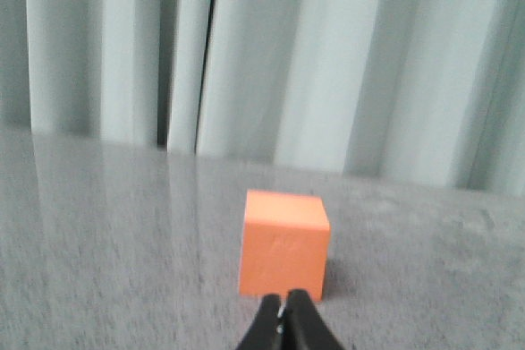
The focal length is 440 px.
Query: Is the gripper going to be short of the orange cube at column 287, row 226 even after moving 80 millimetres in the direction it points?
A) Yes
B) No
Result: A) Yes
